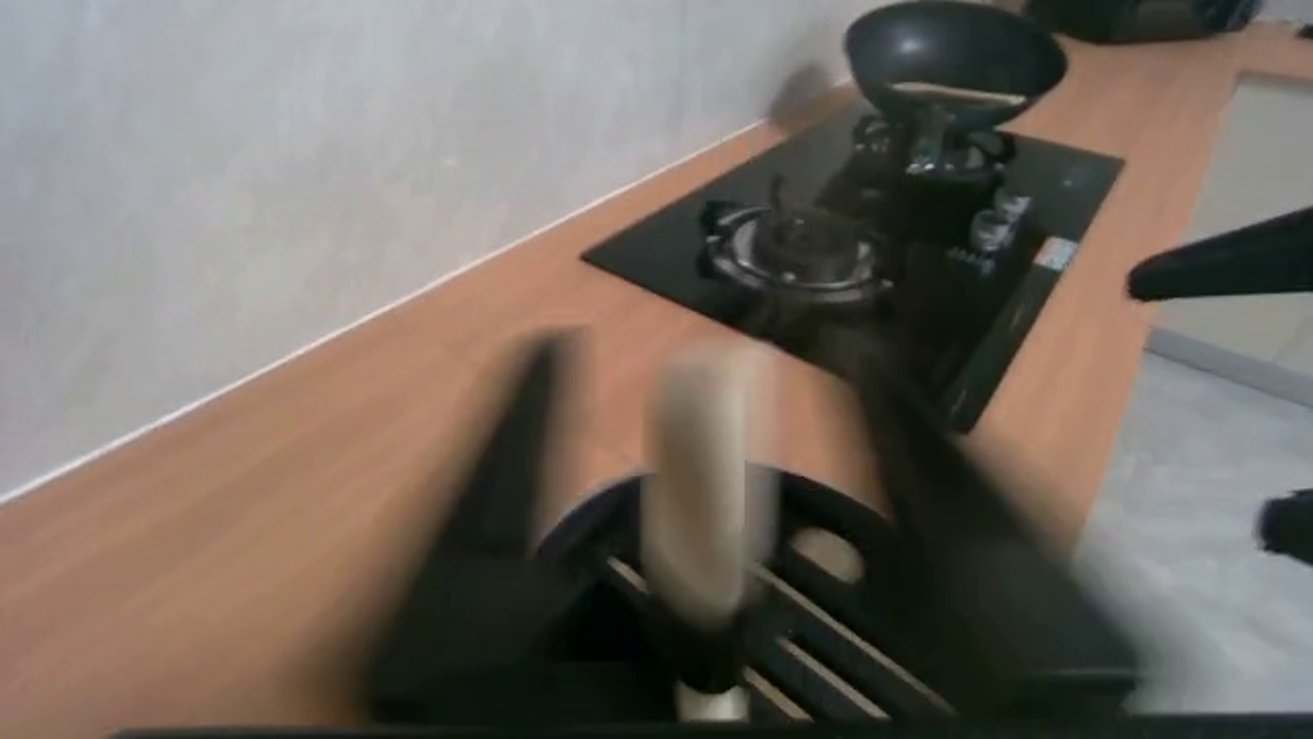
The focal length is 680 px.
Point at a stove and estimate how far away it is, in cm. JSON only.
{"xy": [924, 257], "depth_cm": 72.4}
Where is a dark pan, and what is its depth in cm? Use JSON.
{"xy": [955, 44], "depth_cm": 94.5}
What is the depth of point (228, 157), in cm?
48.9
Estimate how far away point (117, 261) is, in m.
0.46
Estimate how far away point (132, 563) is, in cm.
41.2
